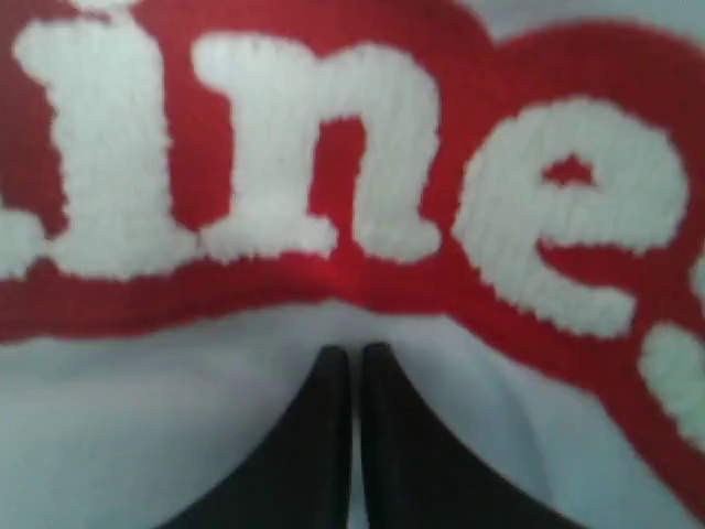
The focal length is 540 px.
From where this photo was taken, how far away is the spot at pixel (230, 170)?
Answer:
It's about 10.4 centimeters away.
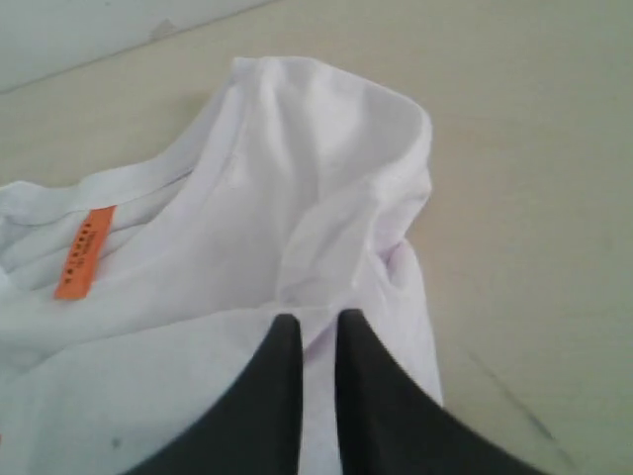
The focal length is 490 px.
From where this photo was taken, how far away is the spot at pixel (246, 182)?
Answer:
It's about 20.6 centimeters away.
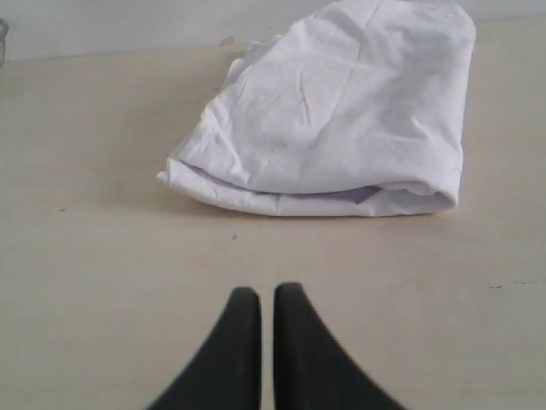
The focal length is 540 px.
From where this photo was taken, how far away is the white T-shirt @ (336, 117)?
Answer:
It's about 43.1 centimeters away.
